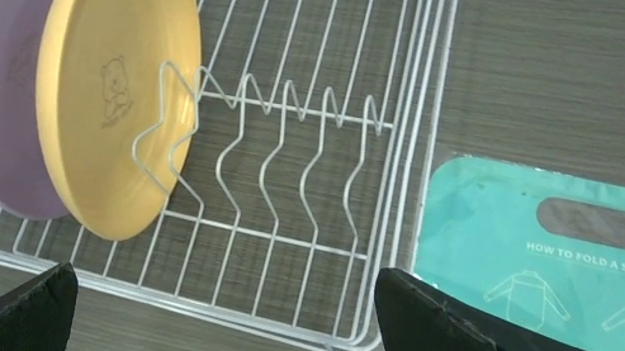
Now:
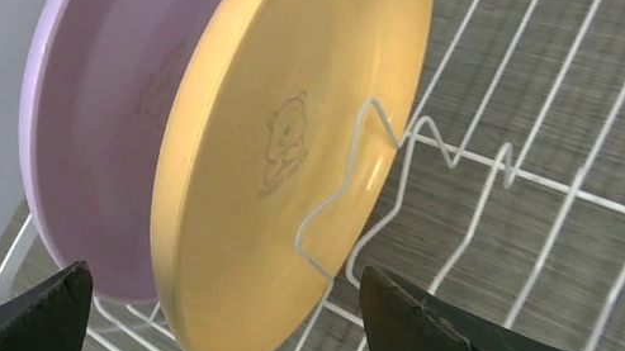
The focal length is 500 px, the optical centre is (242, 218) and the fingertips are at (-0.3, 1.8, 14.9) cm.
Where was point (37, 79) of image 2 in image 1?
out of view
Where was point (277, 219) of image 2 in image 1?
[122, 144]
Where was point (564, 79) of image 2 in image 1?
[293, 50]
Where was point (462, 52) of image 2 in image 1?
[231, 41]
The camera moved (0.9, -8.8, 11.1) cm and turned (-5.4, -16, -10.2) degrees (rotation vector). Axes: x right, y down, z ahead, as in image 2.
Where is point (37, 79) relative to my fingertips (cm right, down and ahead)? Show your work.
Same point in image 1: out of view, so can't triangulate
Depth: about 15.7 cm
Right of the camera = (x - centre x) * depth / focal length = (37 - 242) * 15.7 / 500 = -6.4 cm
Down from the camera = (y - centre y) * depth / focal length = (79 - 218) * 15.7 / 500 = -4.4 cm
Offset = (right, down, depth) - fingertips = (-6.4, -4.4, 15.7) - (-0.3, 1.8, 14.9) = (-6.1, -6.2, 0.8) cm
Is that point where the fingertips would close? no
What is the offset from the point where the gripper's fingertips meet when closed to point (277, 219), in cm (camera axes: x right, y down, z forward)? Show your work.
Same point in image 1: (122, 144)
Lens distortion: small
With the camera's turn undone = (122, 144) rotated by (5.4, 16, 10.2) degrees = (281, 90)
Shift in y = 90 - 219 = -129 px
Pixels from centre = 90 - 218 = -128 px
Depth = (focal length * move down - pixels from centre * move ahead) / shift = (500 * (-8.8) - (-128) * 11.1) / (-129) = (-4400 - (-1420.8)) / (-129) = -2979.2 / (-129) = 23.1 cm
Right of the camera = (x - centre x) * depth / focal length = (277 - 242) * 23.1 / 500 = 1.6 cm
Down from the camera = (y - centre y) * depth / focal length = (219 - 218) * 23.1 / 500 = 0.0 cm
Offset = (right, down, depth) - fingertips = (1.6, 0.0, 23.1) - (-0.3, 1.8, 14.9) = (1.9, -1.8, 8.2) cm
Is that point where the fingertips would close? no
